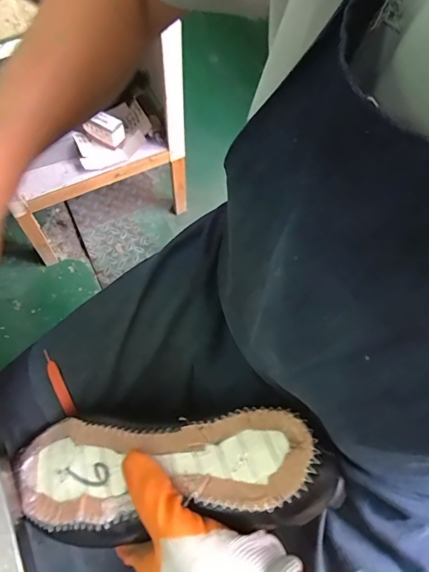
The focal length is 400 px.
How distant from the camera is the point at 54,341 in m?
0.41

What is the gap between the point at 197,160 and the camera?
1449mm

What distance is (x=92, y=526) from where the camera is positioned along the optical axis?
0.29 metres

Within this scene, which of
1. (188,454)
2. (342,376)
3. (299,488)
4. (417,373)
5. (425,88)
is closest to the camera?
(425,88)

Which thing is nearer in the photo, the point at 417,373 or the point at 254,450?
the point at 417,373

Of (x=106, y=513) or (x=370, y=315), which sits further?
(x=106, y=513)

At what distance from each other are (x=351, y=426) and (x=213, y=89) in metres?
1.30

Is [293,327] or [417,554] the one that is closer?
[293,327]

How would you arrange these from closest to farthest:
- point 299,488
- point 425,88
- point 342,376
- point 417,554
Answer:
point 425,88
point 342,376
point 299,488
point 417,554

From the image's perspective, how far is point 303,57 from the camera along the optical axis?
215 millimetres

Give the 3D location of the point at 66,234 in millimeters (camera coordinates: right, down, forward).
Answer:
(-456, -158, 1172)

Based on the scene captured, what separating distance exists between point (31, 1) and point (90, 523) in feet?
2.29

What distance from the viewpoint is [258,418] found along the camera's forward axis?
0.30m

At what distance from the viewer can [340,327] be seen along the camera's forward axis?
0.727 ft

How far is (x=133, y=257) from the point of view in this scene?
114.6cm

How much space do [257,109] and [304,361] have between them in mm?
161

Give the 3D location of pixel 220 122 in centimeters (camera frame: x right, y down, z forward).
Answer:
(1.5, -57.9, 139.8)

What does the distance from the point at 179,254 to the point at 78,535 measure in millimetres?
256

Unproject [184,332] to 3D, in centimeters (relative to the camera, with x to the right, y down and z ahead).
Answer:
(-3.2, 4.5, 38.9)

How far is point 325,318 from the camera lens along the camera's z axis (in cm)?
22.7

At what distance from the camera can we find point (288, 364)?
26.9 centimetres

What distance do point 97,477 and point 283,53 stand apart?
0.32 meters

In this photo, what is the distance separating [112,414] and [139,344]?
0.07 meters
